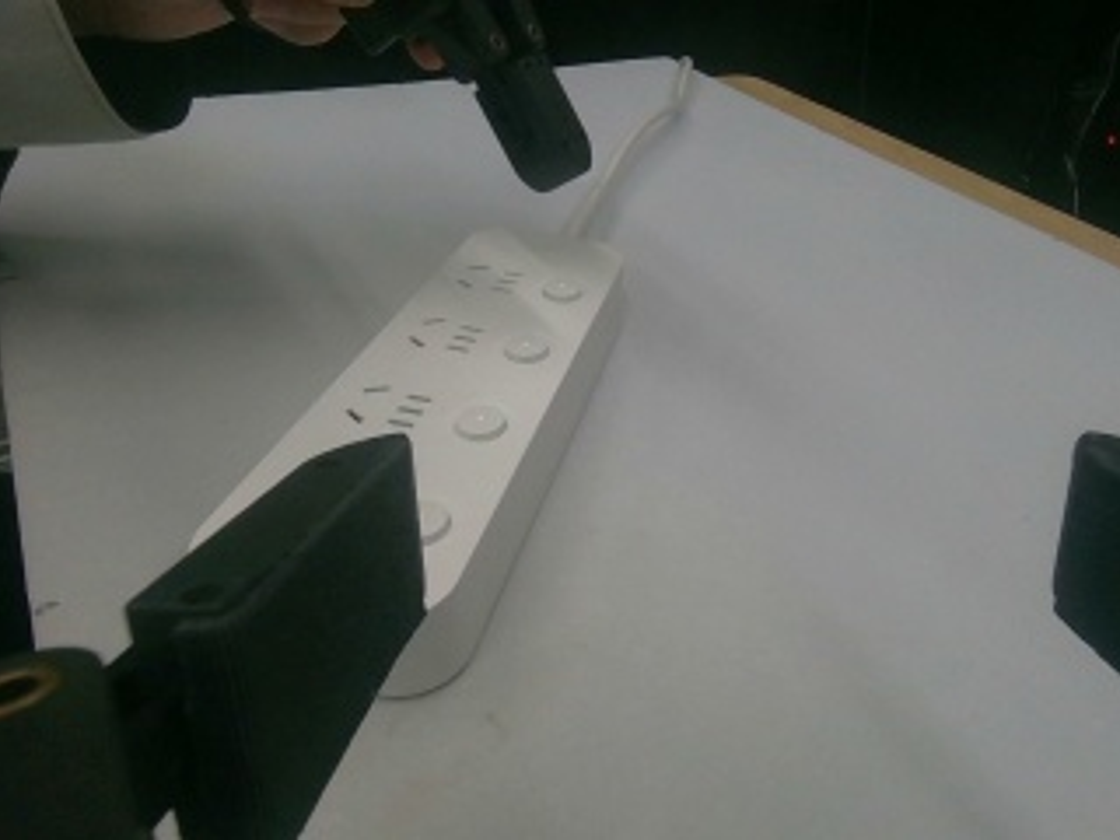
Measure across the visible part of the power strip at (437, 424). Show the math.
Real size ≈ 7.6 cm
Edge pixels: (359, 360), (538, 506)
Size in the image = √((538 - 359)² + (506 - 360)²) = 231 px
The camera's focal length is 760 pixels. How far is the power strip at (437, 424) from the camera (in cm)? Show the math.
Depth = focal length · real size / size in the image = 760 · 7.6 / 231 = 25.0 cm
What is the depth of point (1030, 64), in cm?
176.1
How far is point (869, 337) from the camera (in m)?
0.35
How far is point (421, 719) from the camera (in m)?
0.19
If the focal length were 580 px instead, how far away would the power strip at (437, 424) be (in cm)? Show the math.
Depth = focal length · real size / size in the image = 580 · 7.6 / 231 = 19.1 cm
